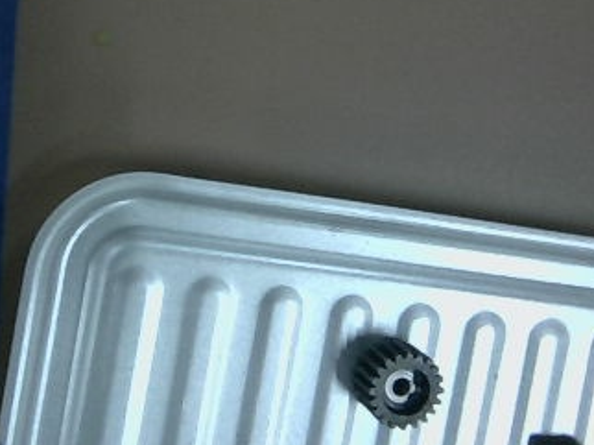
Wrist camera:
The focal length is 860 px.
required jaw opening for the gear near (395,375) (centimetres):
2
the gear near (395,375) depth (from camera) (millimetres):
228
